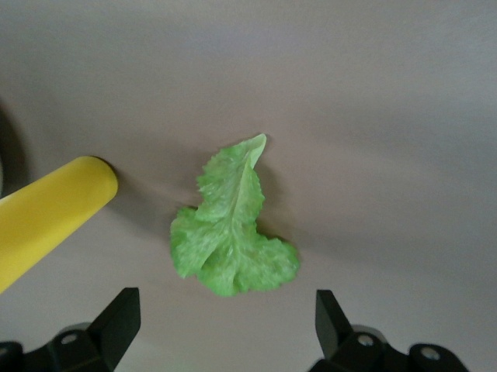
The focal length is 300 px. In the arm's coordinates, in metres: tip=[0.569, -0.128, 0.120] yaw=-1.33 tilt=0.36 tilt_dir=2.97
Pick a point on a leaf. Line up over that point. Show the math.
Leaf: at (218, 247)
Where the gripper would land: (252, 210)
Gap right in the image ≈ -0.032 m
Gap up in the image ≈ -0.044 m
Image right, in the arm's axes = (cos(yaw), sin(yaw)) = (cos(-1.33), sin(-1.33)) = (0.238, -0.971)
Image up, in the arm's axes = (-sin(yaw), cos(yaw)) = (0.971, 0.238)
Move = gap right * image right + gap up * image up = -0.032 * (0.238, -0.971) + (-0.044) * (0.971, 0.238) = (-0.050, 0.021) m
New position = tip + move = (0.569, -0.128) + (-0.050, 0.021) = (0.519, -0.107) m
Distance to move = sqrt((-0.050)^2 + 0.021^2) = 0.054 m
Lined up before moving (within 0.02 m)? 0.054 >= 0.02, so no
